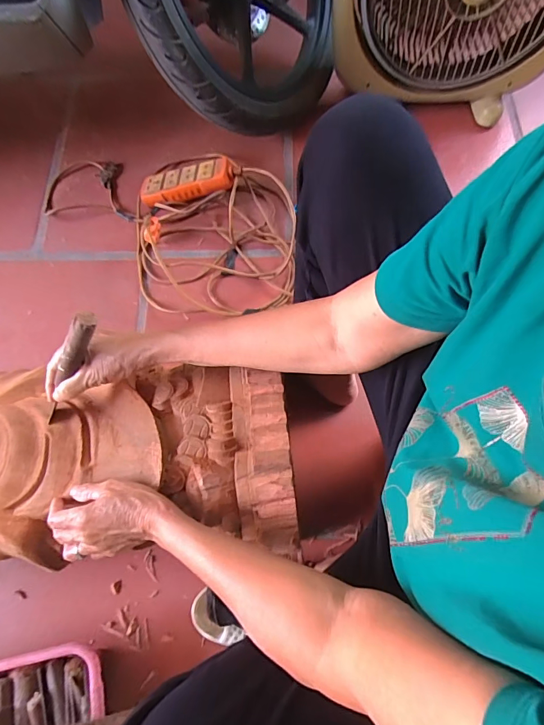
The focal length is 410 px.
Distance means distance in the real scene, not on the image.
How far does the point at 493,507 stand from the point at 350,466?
0.435 metres

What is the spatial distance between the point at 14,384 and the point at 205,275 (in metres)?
0.380

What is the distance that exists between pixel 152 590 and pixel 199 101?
0.806m

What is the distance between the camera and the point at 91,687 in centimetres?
50.2

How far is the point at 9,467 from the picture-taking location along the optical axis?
48.9 centimetres

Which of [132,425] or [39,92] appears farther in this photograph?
[39,92]

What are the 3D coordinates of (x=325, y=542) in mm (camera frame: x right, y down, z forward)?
(82, 277, 625)

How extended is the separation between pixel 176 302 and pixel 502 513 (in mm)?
643

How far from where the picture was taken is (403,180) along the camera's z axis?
0.360 m

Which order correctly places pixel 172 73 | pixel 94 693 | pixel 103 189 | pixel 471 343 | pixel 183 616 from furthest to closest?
pixel 103 189 > pixel 172 73 > pixel 183 616 > pixel 94 693 > pixel 471 343

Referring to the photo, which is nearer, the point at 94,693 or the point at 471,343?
the point at 471,343

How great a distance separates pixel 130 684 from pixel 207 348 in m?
0.496

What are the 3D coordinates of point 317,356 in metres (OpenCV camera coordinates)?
(0.046, -0.006, 0.409)

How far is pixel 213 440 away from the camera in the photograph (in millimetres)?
484

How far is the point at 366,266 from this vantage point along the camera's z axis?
15.65 inches

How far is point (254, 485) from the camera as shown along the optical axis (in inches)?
17.83

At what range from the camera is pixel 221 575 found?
1.191 ft

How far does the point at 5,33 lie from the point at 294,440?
735 mm

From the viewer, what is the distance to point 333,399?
684 mm

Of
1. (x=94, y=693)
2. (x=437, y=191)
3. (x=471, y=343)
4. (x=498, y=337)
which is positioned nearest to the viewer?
(x=498, y=337)

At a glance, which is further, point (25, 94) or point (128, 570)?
point (25, 94)

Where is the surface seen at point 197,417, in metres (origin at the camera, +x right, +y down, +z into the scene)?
(-0.090, 0.067, 0.493)

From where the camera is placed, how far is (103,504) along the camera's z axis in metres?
0.433
